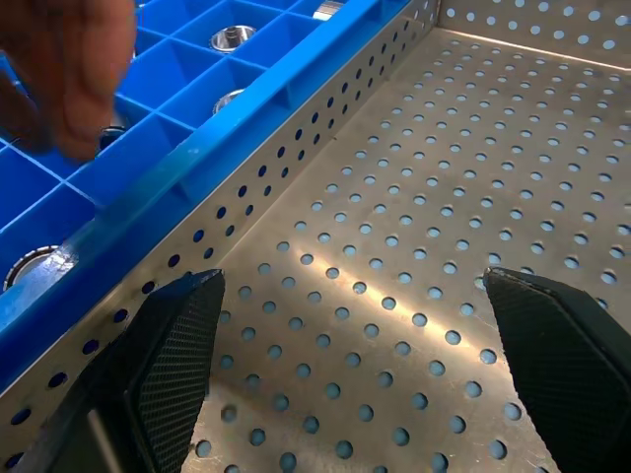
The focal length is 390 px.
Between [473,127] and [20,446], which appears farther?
[473,127]

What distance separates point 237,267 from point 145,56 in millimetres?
150

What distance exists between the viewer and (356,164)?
25.0cm

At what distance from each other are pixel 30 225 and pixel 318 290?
5.65 inches

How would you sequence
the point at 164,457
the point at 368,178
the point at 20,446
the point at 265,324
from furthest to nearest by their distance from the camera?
1. the point at 368,178
2. the point at 265,324
3. the point at 20,446
4. the point at 164,457

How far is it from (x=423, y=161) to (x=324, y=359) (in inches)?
5.50

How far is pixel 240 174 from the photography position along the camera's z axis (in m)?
0.191

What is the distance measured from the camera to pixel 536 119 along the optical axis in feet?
0.866

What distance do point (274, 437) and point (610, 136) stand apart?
267mm

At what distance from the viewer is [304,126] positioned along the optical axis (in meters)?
0.222

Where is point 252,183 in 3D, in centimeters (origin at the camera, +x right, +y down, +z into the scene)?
(-3.0, -2.7, 20.4)

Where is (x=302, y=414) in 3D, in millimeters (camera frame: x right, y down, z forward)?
(-3, 79, 170)

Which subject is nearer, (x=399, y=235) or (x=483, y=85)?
(x=399, y=235)

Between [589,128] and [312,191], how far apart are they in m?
0.186

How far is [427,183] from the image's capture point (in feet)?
0.787

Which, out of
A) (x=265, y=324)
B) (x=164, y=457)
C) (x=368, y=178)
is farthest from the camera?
(x=368, y=178)

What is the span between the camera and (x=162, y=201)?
15.9 centimetres

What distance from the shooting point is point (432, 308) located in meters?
0.192

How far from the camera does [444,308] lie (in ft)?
0.628

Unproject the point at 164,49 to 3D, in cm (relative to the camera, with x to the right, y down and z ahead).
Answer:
(-9.5, -12.1, 25.4)

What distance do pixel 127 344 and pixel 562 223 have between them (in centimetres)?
22.7

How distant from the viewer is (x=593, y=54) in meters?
0.282

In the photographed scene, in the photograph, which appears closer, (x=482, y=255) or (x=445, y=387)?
(x=445, y=387)
